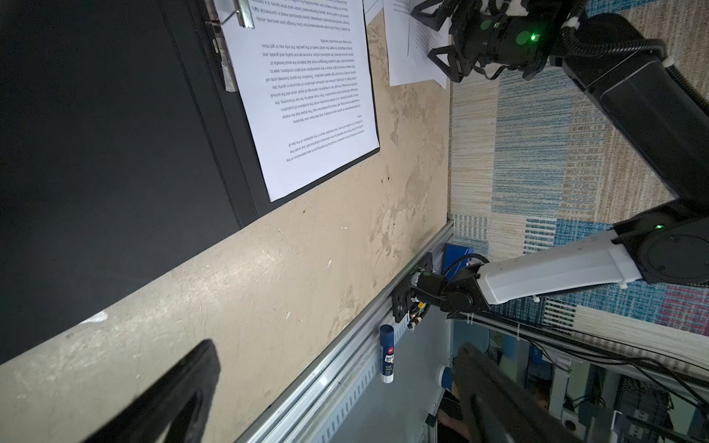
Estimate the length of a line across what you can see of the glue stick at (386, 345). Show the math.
Physical size ≈ 10.3 cm
Opposite edges: (386, 324), (386, 383)
Size in the image = 383 - 324 = 59 px
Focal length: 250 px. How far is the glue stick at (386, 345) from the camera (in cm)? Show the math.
Depth = focal length · physical size / size in the image = 250 · 10.3 / 59 = 43.6 cm
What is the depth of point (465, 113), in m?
0.672
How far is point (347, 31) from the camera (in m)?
0.307
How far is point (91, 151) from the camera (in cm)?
14.4
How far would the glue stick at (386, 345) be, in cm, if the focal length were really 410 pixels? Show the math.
Depth = focal length · physical size / size in the image = 410 · 10.3 / 59 = 71.6 cm
